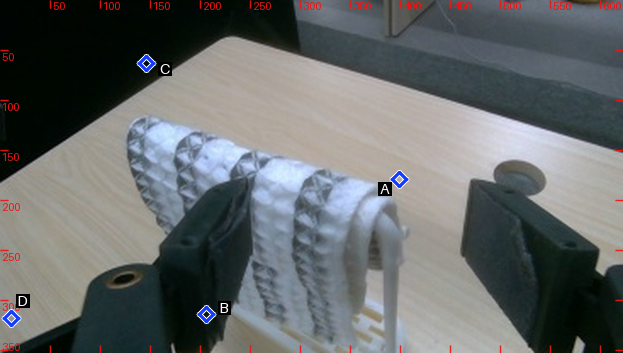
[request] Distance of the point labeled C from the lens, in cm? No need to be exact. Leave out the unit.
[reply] 125
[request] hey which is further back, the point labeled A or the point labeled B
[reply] point labeled A
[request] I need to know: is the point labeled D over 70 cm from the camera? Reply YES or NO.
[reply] NO.
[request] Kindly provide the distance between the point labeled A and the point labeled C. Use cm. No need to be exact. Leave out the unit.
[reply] 114
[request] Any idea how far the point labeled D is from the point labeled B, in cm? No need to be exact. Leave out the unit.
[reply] 41
